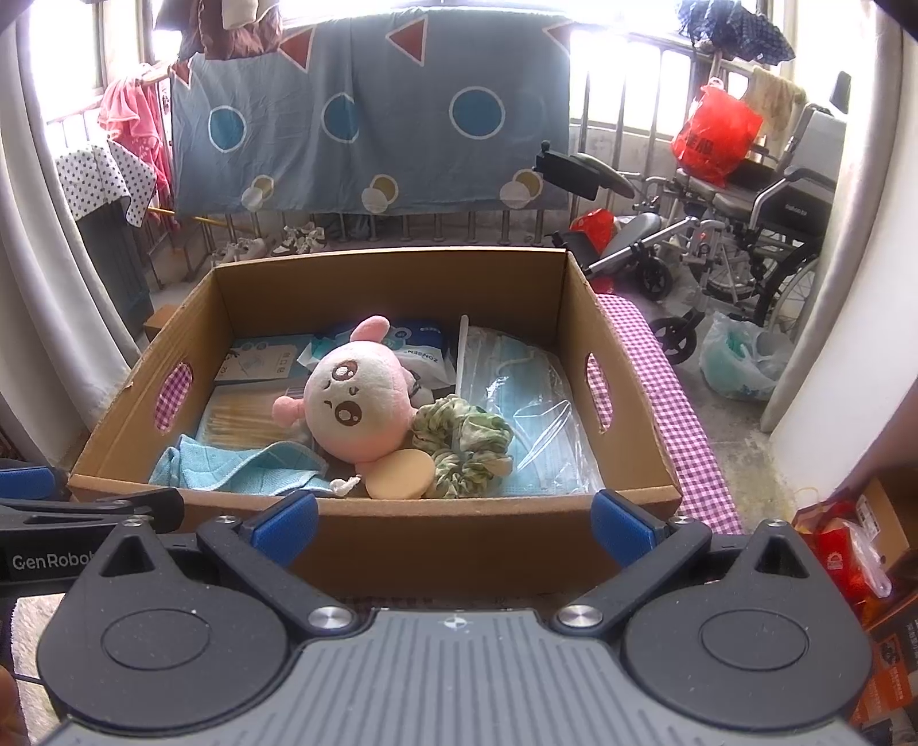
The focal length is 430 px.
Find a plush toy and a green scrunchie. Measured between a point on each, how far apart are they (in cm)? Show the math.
Plush toy: pixel (355, 407), depth: about 30.3 cm
Green scrunchie: pixel (466, 441), depth: about 30.3 cm
Difference in the image plane: about 8.3 cm
Depth difference = 30.3 - 30.3 = 0.0 cm
Distance = sqrt(difference in the image plane^2 + depth difference^2) = sqrt(8.3^2 + 0.0^2) = 8.3 cm
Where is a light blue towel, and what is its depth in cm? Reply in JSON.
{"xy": [281, 467], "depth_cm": 32.2}
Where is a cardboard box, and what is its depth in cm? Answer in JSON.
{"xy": [498, 547], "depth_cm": 21.2}
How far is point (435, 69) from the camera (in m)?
1.252
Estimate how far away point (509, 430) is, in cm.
31.4
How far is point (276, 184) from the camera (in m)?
1.565
